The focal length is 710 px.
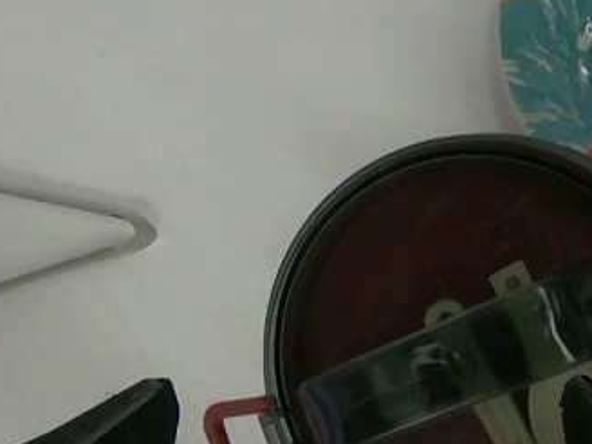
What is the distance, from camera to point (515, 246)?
0.223 meters

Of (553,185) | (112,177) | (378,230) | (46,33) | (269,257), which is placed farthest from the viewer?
(46,33)

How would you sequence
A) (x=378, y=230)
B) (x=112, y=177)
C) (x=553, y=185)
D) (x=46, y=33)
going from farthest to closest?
(x=46, y=33), (x=112, y=177), (x=378, y=230), (x=553, y=185)

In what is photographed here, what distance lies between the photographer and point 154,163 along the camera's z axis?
0.499m

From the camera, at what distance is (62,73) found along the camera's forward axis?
54.2 cm

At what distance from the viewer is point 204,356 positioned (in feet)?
1.536

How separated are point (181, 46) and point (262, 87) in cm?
7.1

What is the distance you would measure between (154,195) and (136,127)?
50 millimetres

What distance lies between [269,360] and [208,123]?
0.867 feet

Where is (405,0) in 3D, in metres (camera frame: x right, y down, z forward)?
(0.065, -0.129, 0.426)

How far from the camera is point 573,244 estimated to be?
210 mm

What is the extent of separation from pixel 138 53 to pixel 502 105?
0.257 m

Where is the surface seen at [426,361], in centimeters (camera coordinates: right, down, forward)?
(3.5, 3.8, 18.5)

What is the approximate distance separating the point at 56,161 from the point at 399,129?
263mm

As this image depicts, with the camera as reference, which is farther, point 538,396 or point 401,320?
point 401,320

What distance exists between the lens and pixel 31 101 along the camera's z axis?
553 millimetres

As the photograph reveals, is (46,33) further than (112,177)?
Yes

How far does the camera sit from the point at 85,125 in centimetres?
52.8

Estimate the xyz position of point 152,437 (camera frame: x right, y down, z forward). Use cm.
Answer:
(-2.8, 4.2, 13.5)

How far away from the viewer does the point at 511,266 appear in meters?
0.226

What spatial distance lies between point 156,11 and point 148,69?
0.039 m

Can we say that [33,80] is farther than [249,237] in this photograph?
Yes

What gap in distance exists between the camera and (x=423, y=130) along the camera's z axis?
41.4 cm
